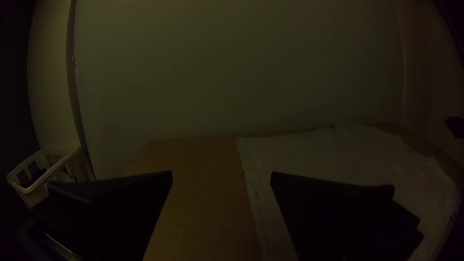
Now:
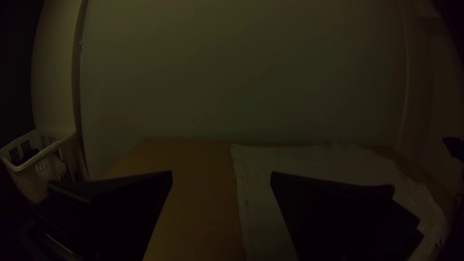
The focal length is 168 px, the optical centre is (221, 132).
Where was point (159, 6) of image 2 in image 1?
[145, 11]
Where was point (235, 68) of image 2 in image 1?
[229, 61]
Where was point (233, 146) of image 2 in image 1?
[238, 139]
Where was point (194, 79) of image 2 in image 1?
[190, 77]
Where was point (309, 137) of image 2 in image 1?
[313, 122]
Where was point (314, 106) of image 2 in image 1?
[314, 90]
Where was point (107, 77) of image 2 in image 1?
[104, 88]
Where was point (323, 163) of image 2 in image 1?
[329, 145]
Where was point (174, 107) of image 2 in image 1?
[174, 108]
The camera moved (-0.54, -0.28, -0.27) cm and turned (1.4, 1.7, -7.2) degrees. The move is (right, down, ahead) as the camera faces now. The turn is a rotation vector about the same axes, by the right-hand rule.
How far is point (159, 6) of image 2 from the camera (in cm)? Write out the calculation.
Same point in image 1: (145, 11)
Lens distortion: too large to triangulate
Depth by eye ≈ 43.1 cm
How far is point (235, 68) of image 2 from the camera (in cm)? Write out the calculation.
Same point in image 1: (229, 61)
Lens distortion: too large to triangulate
Depth by eye ≈ 51.9 cm
